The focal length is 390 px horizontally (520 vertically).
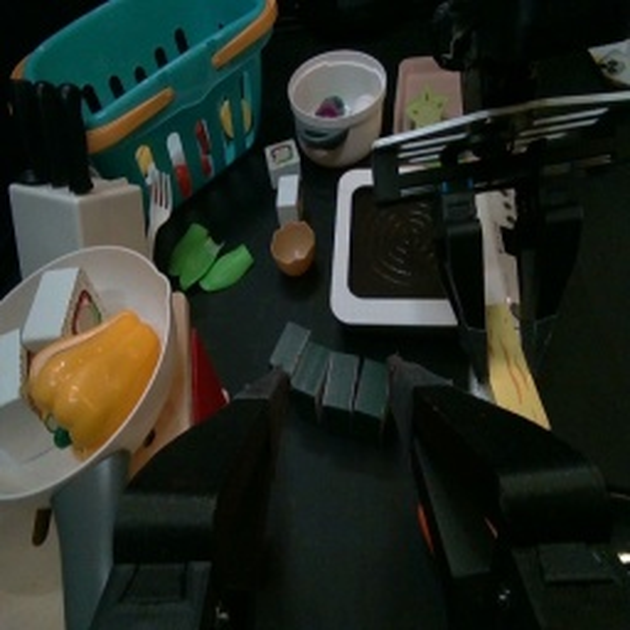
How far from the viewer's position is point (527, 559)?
0.069 m

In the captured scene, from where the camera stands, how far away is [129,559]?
0.071 metres

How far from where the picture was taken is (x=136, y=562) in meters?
0.071

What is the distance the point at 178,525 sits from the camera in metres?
0.071

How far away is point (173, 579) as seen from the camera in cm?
7.0
